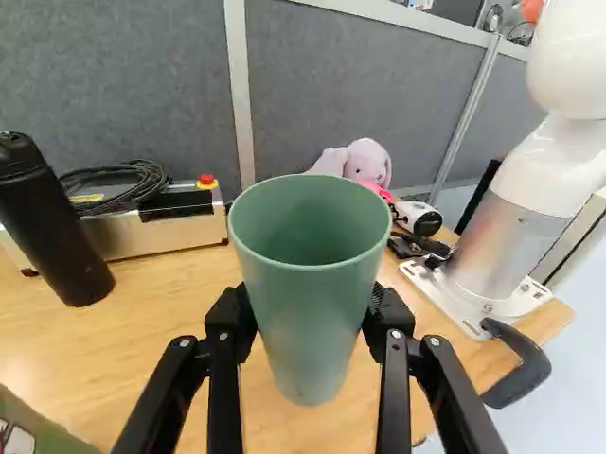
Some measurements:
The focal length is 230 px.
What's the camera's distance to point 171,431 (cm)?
9.3 centimetres
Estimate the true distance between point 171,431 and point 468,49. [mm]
1090 millimetres
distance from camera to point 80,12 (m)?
0.365 metres
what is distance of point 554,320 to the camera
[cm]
39.5 centimetres
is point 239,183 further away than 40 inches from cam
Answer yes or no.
No
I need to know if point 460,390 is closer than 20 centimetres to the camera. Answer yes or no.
Yes
